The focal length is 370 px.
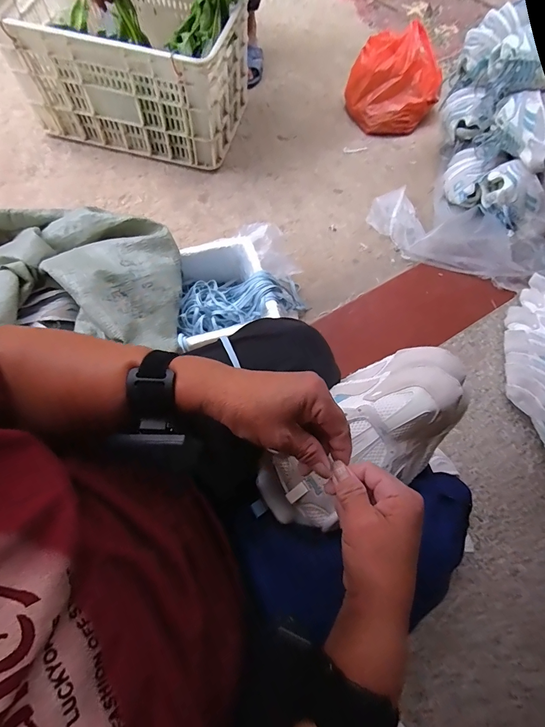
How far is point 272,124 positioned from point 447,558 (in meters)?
1.29

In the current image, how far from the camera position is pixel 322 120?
125.2 cm

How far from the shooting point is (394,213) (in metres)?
1.05

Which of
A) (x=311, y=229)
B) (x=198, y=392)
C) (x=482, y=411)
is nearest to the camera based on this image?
(x=198, y=392)

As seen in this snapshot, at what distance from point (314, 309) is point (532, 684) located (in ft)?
2.99

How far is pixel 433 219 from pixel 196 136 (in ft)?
2.43

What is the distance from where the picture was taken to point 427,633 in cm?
74.1

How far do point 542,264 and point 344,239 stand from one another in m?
0.55

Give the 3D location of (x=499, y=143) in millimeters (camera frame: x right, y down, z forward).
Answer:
(592, -571, 953)

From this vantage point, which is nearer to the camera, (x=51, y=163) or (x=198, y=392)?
(x=198, y=392)

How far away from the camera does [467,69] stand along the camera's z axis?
97.8cm

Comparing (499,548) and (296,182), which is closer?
(499,548)

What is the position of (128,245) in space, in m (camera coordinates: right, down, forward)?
(-0.299, -0.244, 0.761)

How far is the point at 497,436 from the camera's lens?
88.1 cm

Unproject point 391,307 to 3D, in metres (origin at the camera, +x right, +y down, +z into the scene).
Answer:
(0.307, -0.146, 0.946)

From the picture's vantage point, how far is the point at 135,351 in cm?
29.6

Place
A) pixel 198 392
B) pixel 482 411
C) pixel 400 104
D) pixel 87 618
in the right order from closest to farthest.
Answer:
1. pixel 87 618
2. pixel 198 392
3. pixel 482 411
4. pixel 400 104

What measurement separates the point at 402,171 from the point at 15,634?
133.6cm

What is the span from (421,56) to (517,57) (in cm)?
37.0

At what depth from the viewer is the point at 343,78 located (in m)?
1.33

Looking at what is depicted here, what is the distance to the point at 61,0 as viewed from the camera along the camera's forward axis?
3.382 feet

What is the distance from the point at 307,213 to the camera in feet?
3.56

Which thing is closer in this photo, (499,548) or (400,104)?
(499,548)
